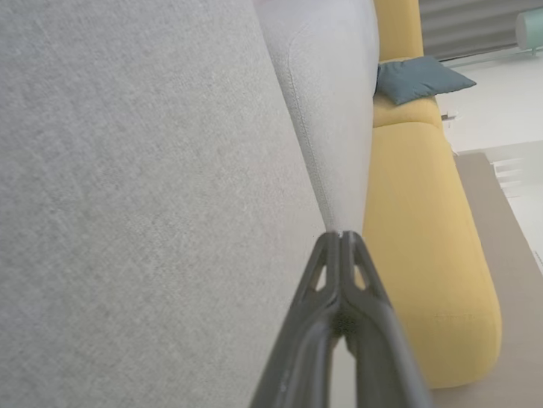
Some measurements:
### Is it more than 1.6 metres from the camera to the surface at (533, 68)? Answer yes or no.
yes

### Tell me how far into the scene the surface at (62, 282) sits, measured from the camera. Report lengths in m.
0.155 metres or so.

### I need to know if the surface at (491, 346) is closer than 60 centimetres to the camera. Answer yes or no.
no

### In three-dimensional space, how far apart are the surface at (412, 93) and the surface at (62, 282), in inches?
approx 74.7 inches

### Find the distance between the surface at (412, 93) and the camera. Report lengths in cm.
Depth: 177.3 centimetres.

